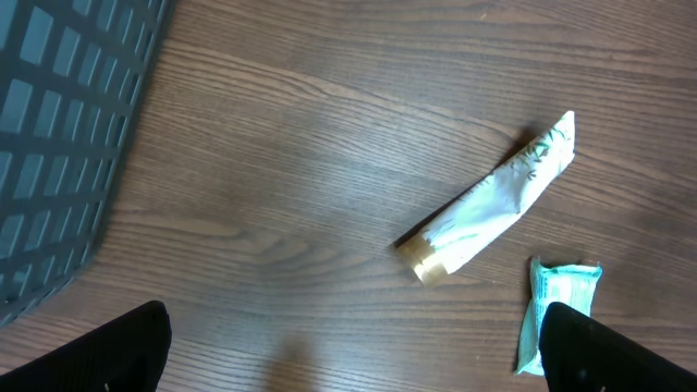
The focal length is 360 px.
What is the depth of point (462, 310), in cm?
37.2
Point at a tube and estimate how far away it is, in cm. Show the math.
Position in the image: (490, 207)
Endpoints: (414, 269), (574, 138)
Apparent size = sqrt((574 - 414)**2 + (269 - 138)**2) = 207 px
True size ~ 20.1 cm
Depth = focal length * true size / apparent size = 360 * 20.1 / 207 = 35.0 cm
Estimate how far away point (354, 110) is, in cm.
35.3
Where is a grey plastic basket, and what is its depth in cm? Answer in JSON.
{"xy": [78, 44], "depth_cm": 21.1}
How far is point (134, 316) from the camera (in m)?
0.081
